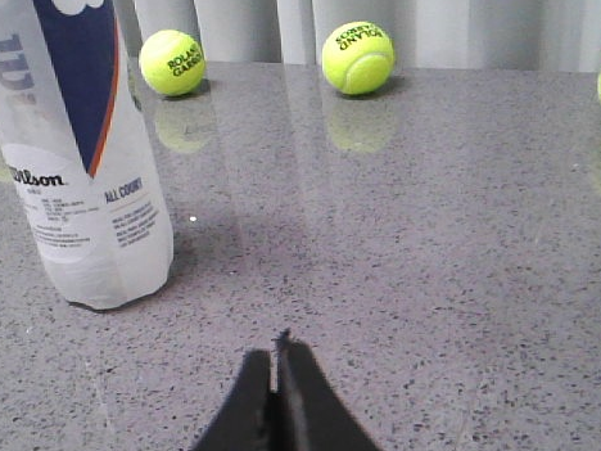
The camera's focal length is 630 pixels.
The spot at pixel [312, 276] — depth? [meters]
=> 0.36 meters
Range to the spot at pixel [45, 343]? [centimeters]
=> 33 centimeters
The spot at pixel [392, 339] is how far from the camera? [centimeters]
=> 31 centimeters
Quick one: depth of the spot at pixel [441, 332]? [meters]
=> 0.31 meters
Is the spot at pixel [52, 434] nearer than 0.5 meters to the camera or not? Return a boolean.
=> true
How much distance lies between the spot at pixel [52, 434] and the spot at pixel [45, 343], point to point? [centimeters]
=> 7 centimeters
